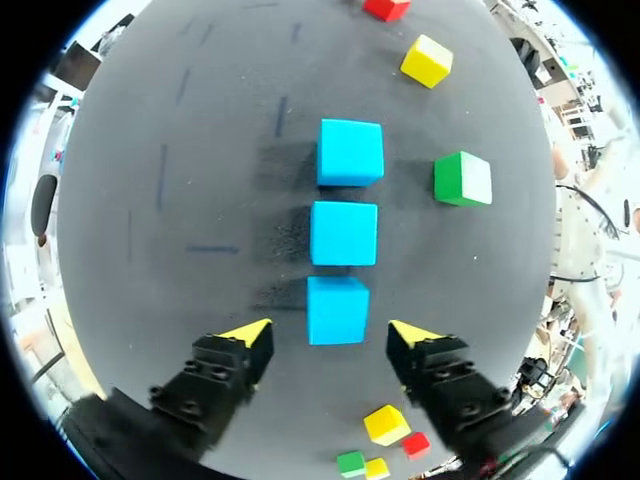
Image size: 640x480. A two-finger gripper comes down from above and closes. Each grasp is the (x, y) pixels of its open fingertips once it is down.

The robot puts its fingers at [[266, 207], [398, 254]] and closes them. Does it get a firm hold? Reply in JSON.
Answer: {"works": true}

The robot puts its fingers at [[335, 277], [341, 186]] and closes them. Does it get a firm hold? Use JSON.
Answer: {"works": false, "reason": "blocked"}

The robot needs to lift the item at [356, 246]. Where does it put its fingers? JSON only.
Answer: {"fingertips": [[292, 232], [381, 232]]}

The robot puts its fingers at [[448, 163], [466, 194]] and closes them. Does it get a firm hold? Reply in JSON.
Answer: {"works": false, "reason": "too_narrow"}

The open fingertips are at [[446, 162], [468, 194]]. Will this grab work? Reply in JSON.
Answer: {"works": false, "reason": "too_narrow"}

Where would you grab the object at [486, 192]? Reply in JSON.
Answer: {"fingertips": [[432, 129], [469, 236]]}

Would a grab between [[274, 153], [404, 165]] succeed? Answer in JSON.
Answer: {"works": true}

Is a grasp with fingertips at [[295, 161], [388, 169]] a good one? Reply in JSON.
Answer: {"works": true}

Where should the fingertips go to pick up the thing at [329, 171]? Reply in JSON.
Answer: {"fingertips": [[297, 159], [386, 163]]}

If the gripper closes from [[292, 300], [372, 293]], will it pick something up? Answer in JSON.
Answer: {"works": true}

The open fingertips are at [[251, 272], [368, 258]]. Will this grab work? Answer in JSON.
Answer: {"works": false, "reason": "slips"}

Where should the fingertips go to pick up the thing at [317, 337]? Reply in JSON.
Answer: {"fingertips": [[289, 303], [373, 300]]}

